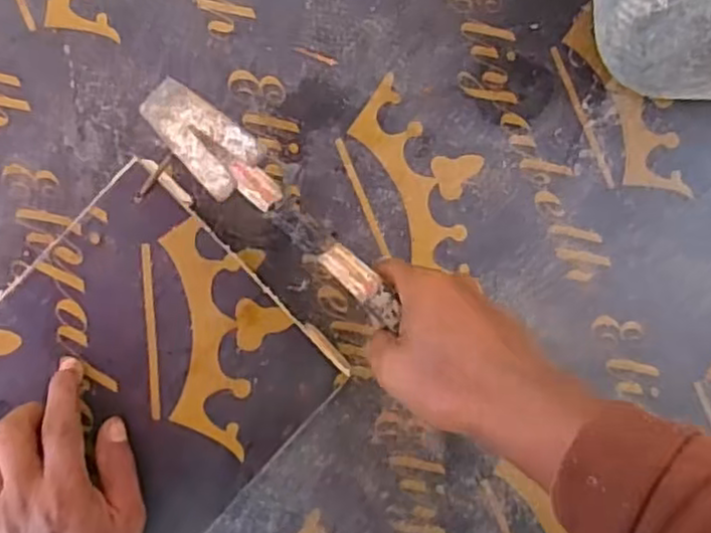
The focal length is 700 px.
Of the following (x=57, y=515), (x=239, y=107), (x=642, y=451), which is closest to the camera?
(x=642, y=451)

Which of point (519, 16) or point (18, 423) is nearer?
point (18, 423)

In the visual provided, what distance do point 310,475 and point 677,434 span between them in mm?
284

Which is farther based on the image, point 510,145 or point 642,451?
point 510,145

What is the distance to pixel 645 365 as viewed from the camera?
1.799 feet

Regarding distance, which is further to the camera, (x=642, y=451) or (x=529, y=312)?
(x=529, y=312)

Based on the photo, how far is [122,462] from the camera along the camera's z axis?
45.0 cm

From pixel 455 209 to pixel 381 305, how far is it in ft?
0.518

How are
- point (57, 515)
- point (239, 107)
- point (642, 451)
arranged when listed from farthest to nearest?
1. point (239, 107)
2. point (57, 515)
3. point (642, 451)

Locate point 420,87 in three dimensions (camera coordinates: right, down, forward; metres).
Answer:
(0.048, -0.136, 0.520)

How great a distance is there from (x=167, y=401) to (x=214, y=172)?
20.8 cm

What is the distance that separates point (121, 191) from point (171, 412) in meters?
0.150

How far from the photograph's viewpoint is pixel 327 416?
52.5 centimetres

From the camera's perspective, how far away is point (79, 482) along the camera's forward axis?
423mm

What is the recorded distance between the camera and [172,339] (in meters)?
0.464

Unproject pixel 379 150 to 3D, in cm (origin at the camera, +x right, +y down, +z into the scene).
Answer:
(1.7, -8.8, 52.0)

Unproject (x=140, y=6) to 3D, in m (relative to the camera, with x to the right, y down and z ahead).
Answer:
(-0.161, -0.194, 0.502)

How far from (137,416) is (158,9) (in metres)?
0.291

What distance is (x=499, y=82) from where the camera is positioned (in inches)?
20.73

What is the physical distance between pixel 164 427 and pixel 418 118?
0.283 m

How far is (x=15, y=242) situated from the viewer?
1.655 feet

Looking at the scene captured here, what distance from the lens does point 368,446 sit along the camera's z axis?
53.0 centimetres

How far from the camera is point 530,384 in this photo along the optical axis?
0.354 metres
